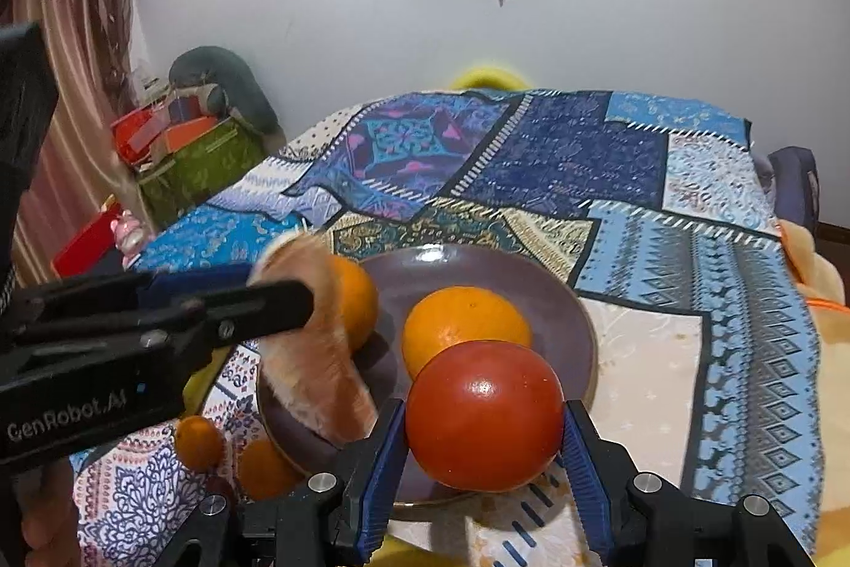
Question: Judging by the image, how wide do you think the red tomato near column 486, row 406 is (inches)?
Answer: Around 1.8 in.

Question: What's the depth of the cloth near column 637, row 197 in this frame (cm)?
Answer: Around 32.5 cm.

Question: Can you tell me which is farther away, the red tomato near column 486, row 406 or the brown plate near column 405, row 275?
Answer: The brown plate.

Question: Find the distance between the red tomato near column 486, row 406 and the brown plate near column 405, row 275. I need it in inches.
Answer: Around 7.2 in.

